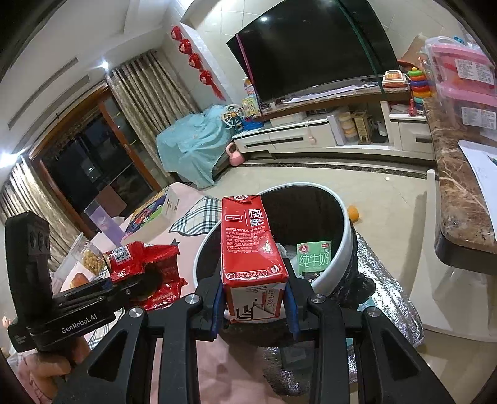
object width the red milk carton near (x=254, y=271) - 3 centimetres
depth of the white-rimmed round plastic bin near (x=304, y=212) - 28 centimetres
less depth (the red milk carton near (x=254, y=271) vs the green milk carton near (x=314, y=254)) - The red milk carton
